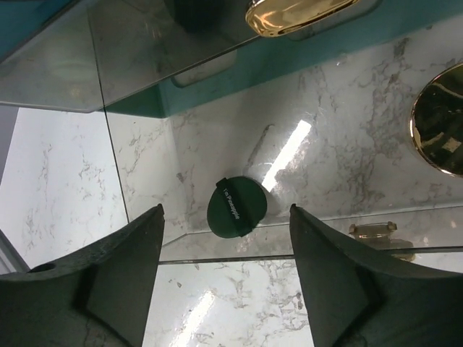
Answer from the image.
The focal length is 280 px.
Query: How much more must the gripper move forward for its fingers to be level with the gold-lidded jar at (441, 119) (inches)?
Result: 1.0
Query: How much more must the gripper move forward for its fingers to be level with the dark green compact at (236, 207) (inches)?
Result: 1.7
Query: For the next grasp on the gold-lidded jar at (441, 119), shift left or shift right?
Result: right
